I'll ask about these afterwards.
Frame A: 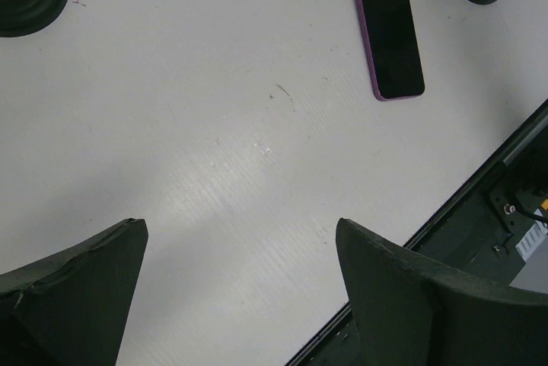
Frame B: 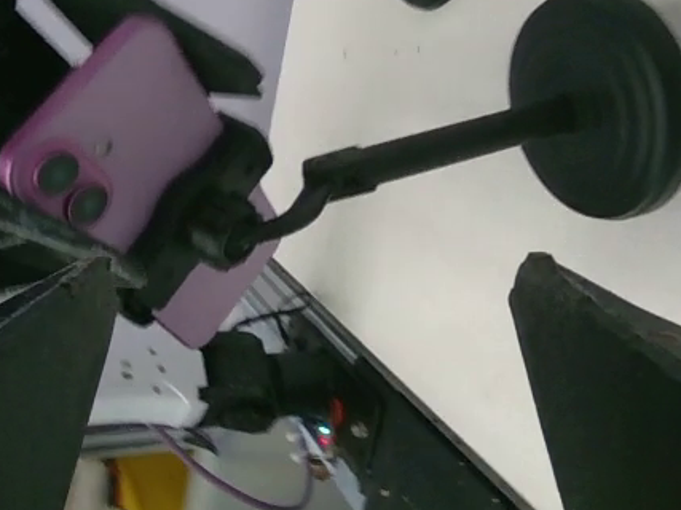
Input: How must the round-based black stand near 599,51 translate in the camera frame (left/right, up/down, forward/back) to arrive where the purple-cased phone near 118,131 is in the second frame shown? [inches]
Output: 7.3 in to the left, 1.6 in down, 3.3 in back
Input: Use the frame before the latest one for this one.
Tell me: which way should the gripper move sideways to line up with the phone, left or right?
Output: Right
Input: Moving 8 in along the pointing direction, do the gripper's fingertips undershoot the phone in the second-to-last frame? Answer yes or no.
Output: Yes
